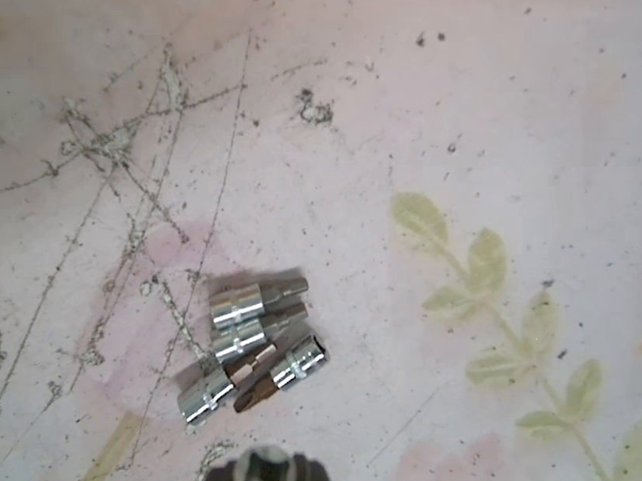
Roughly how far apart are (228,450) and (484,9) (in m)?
0.169

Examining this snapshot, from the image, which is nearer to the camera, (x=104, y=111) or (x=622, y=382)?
(x=104, y=111)

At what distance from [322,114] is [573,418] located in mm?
151

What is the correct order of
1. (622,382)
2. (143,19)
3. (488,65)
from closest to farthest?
(143,19) → (488,65) → (622,382)

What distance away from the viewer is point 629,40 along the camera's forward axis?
17.8cm

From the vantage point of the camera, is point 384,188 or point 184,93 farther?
point 384,188

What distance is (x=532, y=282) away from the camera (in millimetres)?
200

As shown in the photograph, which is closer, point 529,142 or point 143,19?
point 143,19

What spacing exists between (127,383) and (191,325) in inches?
1.23

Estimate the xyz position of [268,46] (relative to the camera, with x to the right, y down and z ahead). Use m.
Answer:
(-0.017, -0.056, 0.157)

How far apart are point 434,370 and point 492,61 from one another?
105 mm

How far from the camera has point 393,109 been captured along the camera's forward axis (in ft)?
0.560

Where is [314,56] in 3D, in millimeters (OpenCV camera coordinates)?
(-3, -54, 161)

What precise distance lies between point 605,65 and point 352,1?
86 mm

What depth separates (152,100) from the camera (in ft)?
0.512

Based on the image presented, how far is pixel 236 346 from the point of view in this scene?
0.176m

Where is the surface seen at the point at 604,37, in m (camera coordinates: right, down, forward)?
(0.090, -0.062, 0.176)

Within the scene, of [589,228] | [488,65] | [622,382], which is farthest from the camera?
[622,382]

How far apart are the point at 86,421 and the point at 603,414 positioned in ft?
0.647

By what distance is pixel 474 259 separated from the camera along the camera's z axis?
19.3cm

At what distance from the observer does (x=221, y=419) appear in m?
0.196

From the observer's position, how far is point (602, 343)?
0.214 m

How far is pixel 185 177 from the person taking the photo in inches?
6.51
